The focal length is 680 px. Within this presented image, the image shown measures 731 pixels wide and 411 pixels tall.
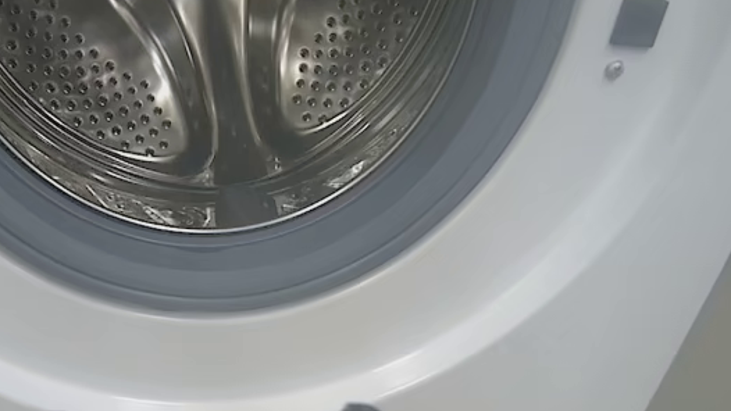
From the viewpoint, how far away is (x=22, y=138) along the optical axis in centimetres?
32.6

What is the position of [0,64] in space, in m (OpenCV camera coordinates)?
(-0.172, -0.069, 0.313)

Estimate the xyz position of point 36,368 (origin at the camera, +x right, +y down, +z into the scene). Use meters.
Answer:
(-0.184, 0.091, 0.357)

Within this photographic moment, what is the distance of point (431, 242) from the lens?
38.2 centimetres

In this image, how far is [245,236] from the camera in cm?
37.1

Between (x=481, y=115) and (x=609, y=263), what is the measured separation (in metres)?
0.108

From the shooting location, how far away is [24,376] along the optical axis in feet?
1.155

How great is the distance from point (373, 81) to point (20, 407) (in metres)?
0.259

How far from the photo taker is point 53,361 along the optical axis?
358mm

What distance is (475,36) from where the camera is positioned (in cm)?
34.4

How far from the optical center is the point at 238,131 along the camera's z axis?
0.366 m

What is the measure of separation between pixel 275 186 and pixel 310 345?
94 millimetres

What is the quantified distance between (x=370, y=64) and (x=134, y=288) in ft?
0.548

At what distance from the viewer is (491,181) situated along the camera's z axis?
0.372 metres

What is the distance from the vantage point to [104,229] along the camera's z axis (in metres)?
0.351

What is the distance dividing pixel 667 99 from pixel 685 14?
3.8 centimetres

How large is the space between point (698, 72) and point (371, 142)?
0.148 m

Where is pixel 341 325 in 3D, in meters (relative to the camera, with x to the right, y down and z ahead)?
(-0.013, 0.069, 0.392)
